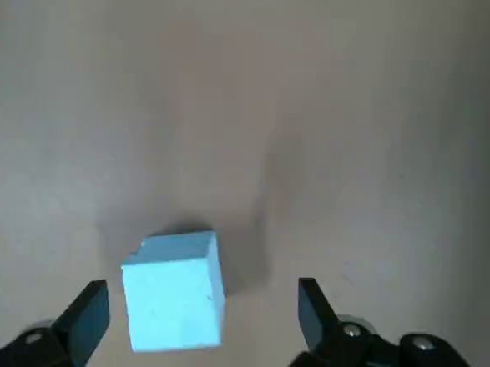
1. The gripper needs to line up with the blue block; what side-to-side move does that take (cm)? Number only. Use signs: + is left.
+2.6
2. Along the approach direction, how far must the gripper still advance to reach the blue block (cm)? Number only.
5.2
